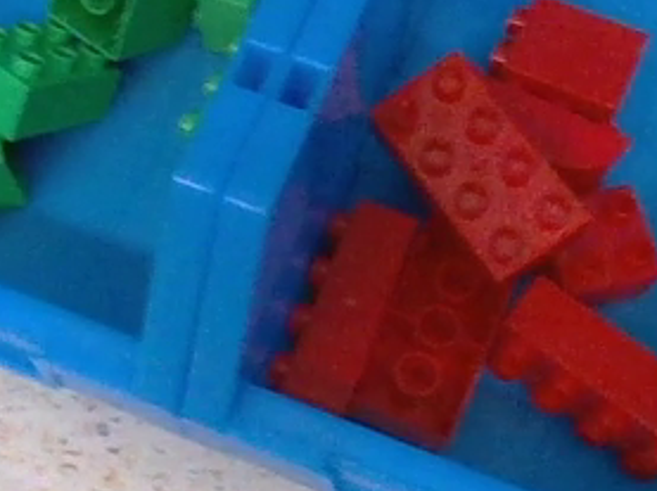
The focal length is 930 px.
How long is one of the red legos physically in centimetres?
6.4 centimetres
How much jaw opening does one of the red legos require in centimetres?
3.5 centimetres
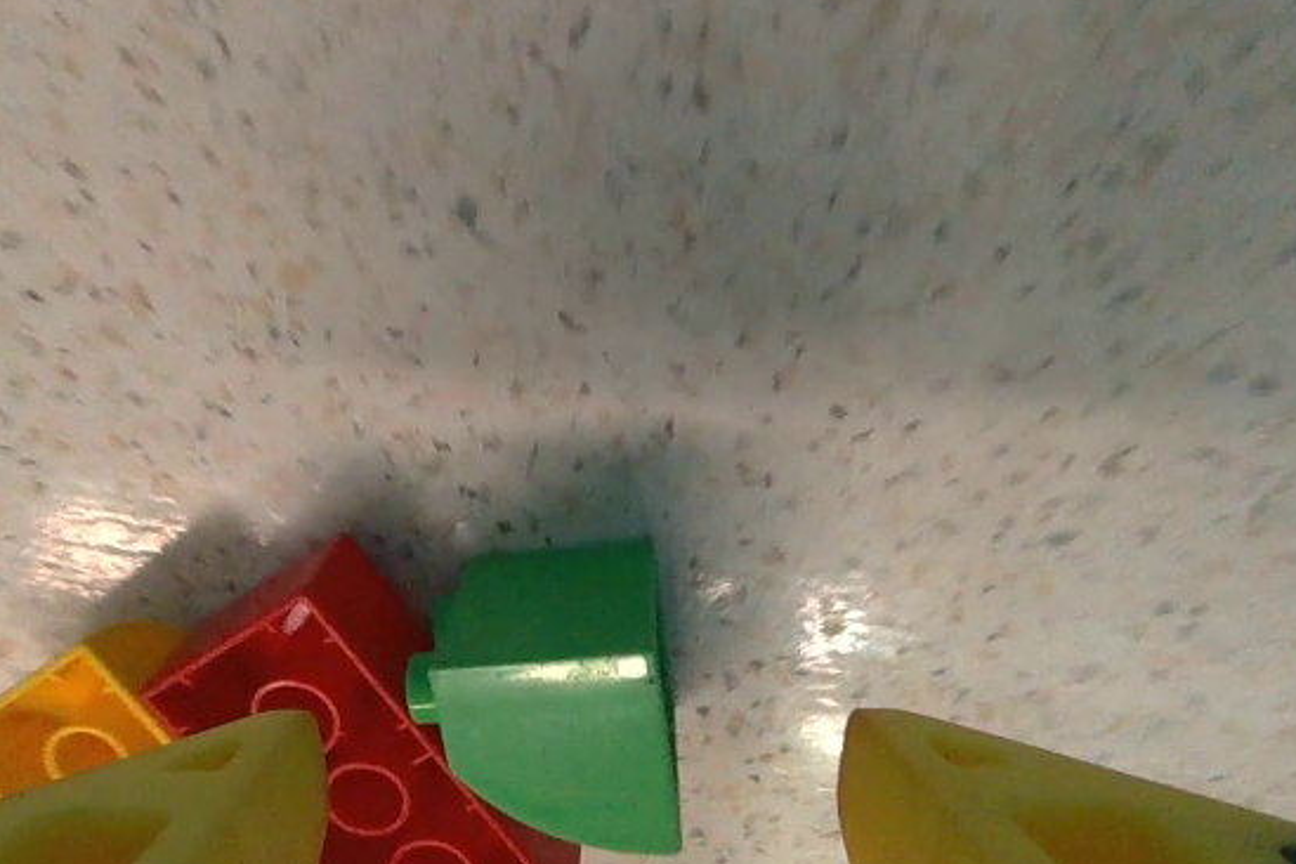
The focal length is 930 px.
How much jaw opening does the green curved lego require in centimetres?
3.4 centimetres
